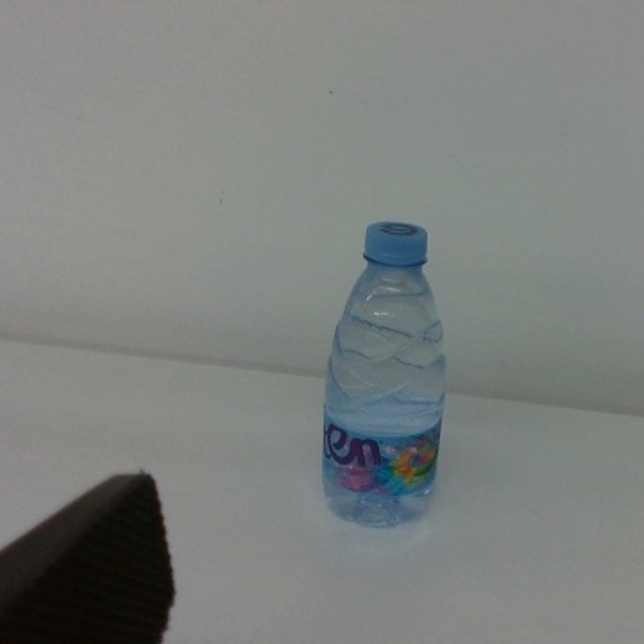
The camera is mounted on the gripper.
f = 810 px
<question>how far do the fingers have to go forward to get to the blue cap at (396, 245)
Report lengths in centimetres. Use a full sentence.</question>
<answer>Projected onto the approach axis, the distance from the fingertips to the blue cap at (396, 245) comes to 28.3cm.</answer>
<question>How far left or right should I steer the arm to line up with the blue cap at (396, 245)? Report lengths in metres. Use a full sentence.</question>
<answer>In the left-right direction, the blue cap at (396, 245) is displaced from the claw by 0.034m to the left.</answer>
